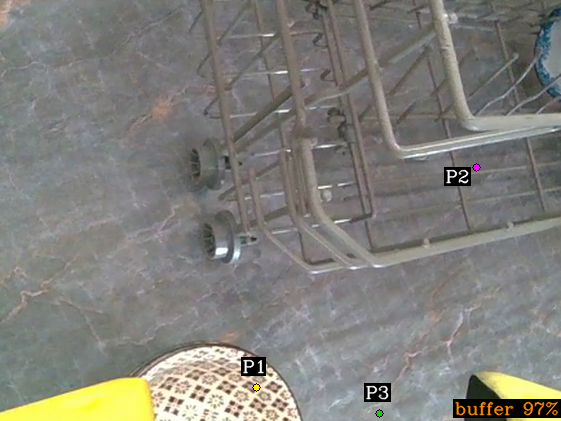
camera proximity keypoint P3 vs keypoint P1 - Keypoint P1
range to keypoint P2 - 50.3 cm
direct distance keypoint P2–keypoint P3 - 26.0 cm
